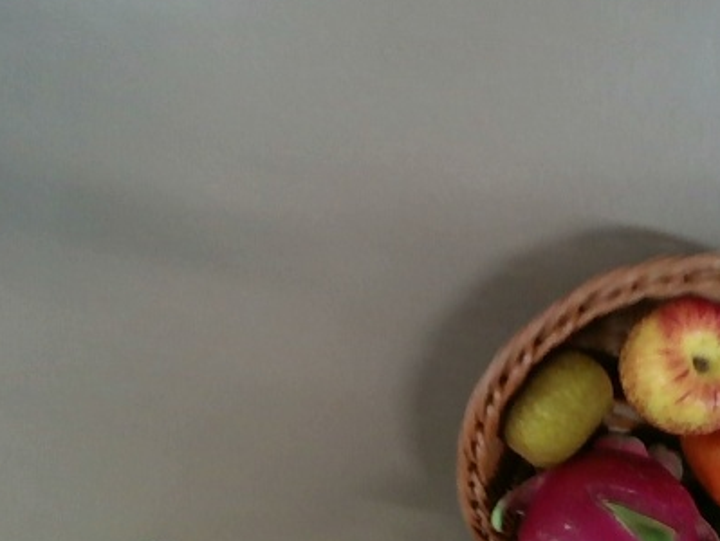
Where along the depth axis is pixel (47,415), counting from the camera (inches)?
18.4
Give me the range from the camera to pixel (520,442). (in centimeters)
36.4
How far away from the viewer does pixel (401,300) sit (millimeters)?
419
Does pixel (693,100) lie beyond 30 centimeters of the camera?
yep
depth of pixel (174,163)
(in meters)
0.412
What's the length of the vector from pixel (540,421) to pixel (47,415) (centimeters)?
31.7
